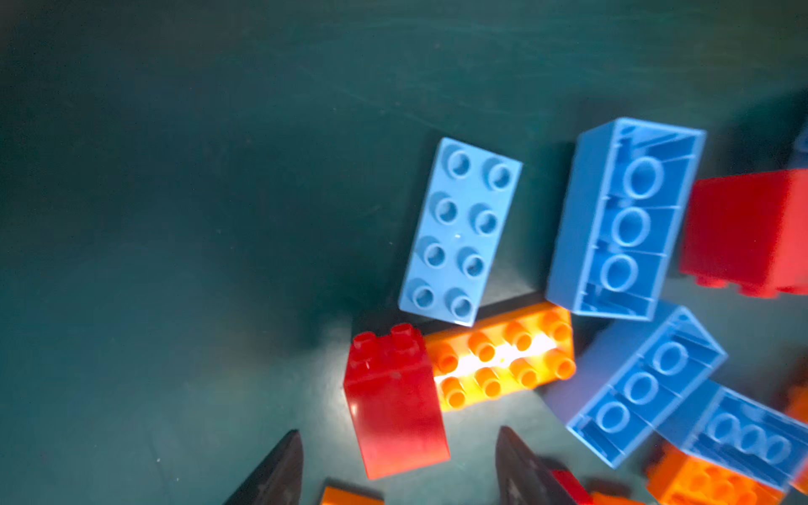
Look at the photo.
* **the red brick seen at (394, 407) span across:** 1.2 inches
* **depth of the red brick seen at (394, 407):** 3.8 inches
